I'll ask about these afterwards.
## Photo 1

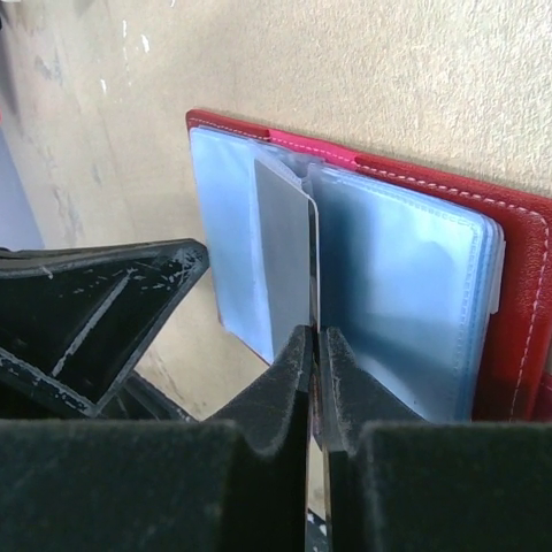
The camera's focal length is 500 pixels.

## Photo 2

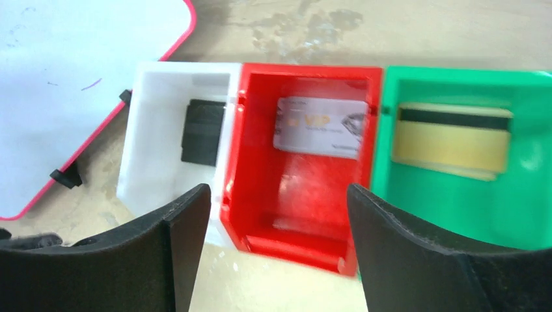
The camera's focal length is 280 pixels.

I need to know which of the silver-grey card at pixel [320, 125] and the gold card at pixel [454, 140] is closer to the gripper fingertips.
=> The silver-grey card
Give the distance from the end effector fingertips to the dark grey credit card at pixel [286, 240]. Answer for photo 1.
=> 3.1 centimeters
